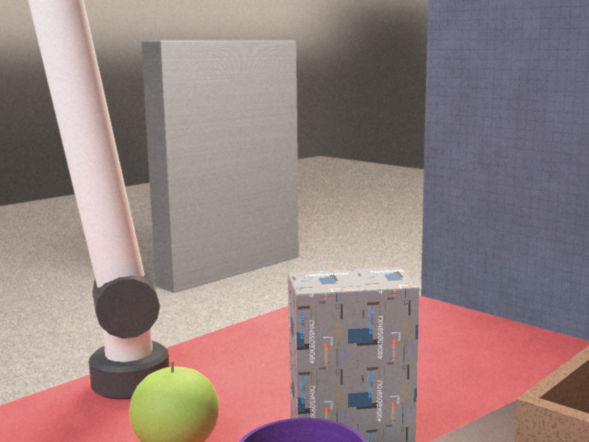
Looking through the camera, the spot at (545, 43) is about 103.9 centimeters away.
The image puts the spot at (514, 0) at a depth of 106.2 centimeters.
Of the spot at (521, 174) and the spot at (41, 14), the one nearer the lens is the spot at (41, 14).
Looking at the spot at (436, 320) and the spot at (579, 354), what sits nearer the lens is the spot at (579, 354).
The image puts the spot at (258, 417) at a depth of 72.2 centimeters.
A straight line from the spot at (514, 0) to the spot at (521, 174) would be 24.8 centimeters long.
